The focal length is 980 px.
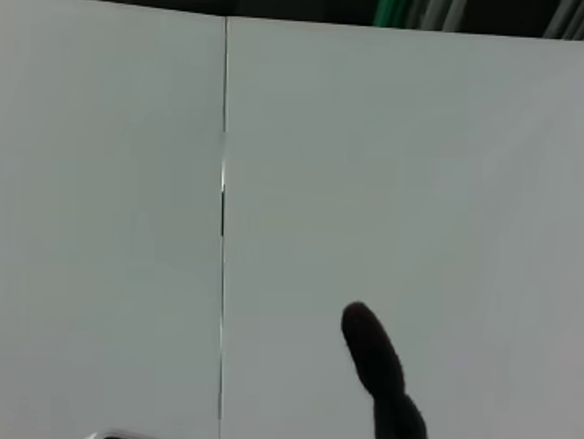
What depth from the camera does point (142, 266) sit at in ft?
2.605

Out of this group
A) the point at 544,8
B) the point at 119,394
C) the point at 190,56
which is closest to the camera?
the point at 119,394

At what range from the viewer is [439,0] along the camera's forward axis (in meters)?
2.802

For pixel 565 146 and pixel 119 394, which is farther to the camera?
pixel 565 146

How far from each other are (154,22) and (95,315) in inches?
11.64

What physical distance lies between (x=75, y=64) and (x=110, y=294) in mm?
223

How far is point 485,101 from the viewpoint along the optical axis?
3.042ft

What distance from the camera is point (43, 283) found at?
0.773 meters

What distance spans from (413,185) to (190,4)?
95.74 inches

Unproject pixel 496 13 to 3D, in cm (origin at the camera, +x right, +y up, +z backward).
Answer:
(62.8, 63.1, -307.6)

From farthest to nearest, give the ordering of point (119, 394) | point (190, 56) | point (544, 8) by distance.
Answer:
point (544, 8) → point (190, 56) → point (119, 394)

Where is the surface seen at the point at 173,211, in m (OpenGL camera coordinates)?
(-0.099, 0.007, -0.821)

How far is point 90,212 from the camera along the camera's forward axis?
31.77 inches

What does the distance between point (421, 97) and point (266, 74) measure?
14.5cm

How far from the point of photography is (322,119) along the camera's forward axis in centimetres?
88.8

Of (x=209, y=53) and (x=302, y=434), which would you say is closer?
(x=302, y=434)

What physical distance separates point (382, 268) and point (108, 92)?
0.284 m

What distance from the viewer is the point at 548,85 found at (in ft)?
3.113

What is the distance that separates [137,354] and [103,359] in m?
0.026

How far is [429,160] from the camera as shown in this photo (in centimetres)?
88.6

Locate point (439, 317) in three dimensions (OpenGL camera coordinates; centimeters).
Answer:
(12.2, -8.1, -81.8)

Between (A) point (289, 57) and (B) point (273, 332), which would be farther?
(A) point (289, 57)

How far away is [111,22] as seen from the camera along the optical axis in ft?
2.965
